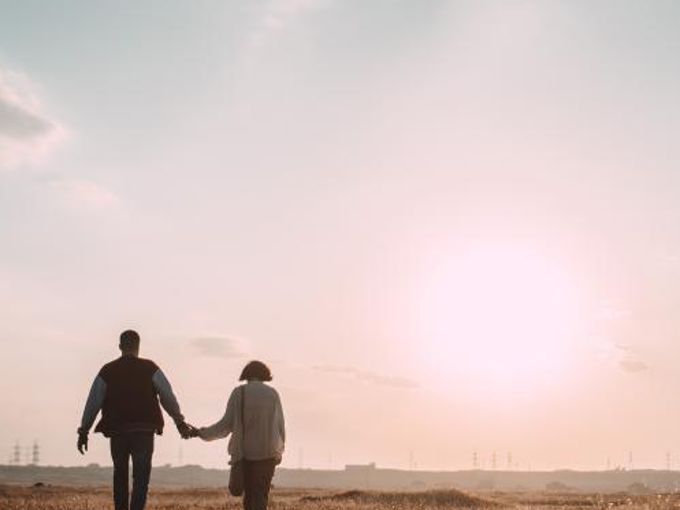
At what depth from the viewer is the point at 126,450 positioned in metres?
11.3

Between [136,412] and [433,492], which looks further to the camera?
[433,492]

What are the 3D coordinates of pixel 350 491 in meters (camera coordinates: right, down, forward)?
(0.42, 9.35, 34.38)

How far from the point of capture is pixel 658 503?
13.2 meters

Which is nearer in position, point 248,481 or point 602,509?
point 248,481

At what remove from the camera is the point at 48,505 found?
681 inches

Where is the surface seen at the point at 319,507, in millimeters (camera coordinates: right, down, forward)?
(-449, 5470, 18786)

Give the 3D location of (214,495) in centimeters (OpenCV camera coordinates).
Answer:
(-594, 1138, 4086)

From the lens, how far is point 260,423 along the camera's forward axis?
11.0 m

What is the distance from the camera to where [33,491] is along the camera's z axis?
1687 inches

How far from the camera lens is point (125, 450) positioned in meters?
11.3

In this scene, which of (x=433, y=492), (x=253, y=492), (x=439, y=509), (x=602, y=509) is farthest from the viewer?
(x=433, y=492)

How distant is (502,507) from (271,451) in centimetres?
1576

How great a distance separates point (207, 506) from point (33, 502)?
470cm

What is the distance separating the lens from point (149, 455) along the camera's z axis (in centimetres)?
1146

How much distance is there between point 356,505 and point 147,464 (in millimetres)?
9209

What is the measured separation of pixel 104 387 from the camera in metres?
11.5

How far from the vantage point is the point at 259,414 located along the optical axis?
11.0 meters

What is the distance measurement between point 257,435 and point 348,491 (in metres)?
25.0

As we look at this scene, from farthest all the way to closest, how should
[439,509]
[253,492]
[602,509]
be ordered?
[439,509] > [602,509] > [253,492]

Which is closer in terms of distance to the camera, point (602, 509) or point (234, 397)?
point (234, 397)

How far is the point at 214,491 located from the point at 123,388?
135ft

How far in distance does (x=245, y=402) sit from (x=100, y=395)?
6.68 ft
